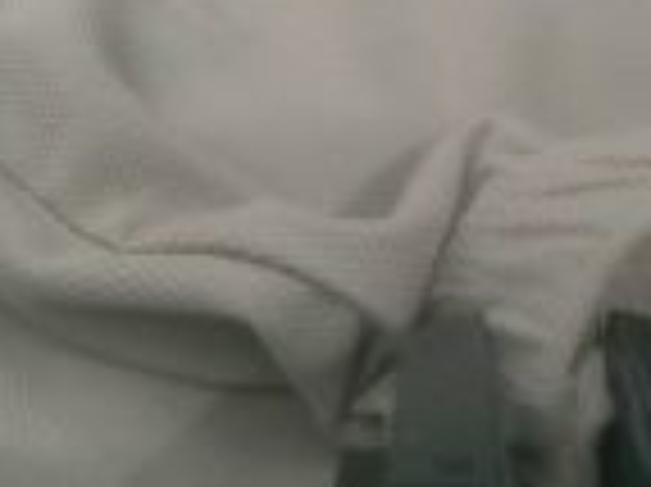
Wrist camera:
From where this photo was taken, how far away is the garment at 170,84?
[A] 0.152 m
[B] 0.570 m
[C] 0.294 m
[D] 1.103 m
A
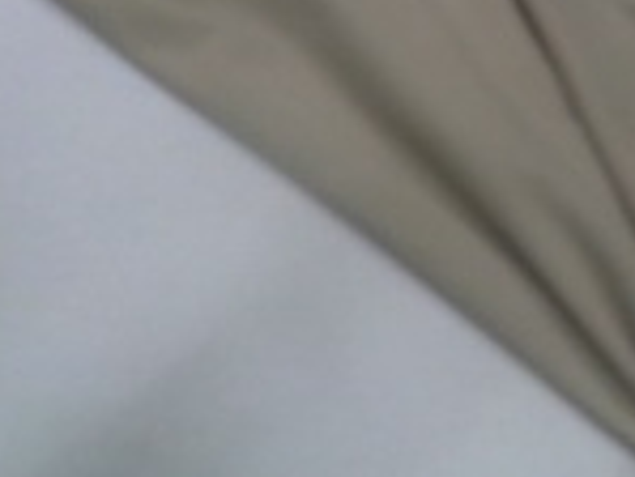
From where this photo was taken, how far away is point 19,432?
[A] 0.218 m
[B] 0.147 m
B
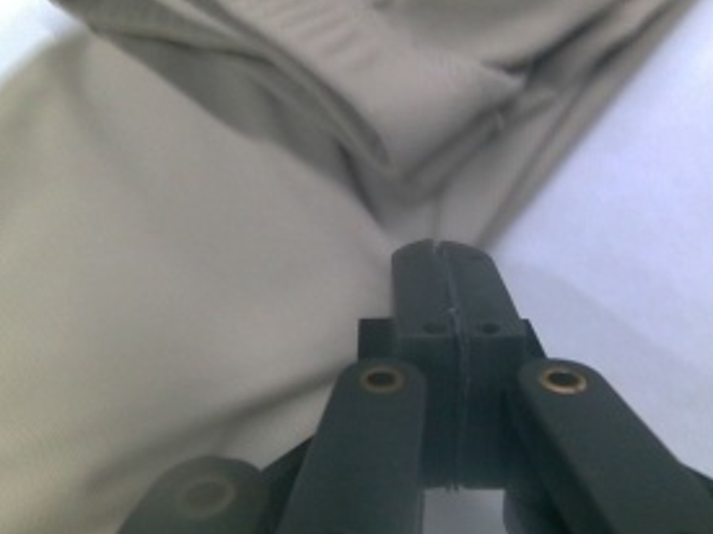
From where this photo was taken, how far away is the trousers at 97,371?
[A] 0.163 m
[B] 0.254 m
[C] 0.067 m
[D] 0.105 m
D
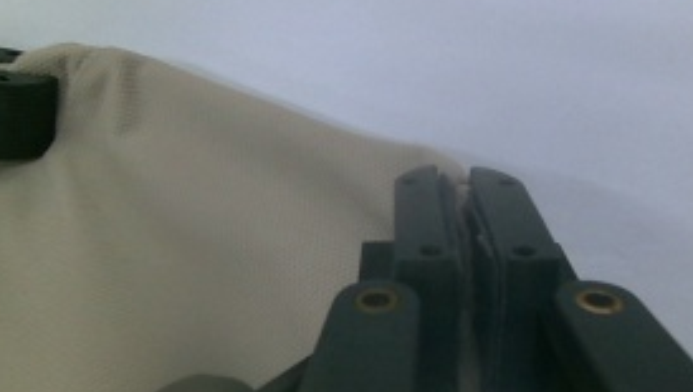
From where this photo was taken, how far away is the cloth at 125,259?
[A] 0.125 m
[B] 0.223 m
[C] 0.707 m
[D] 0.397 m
A
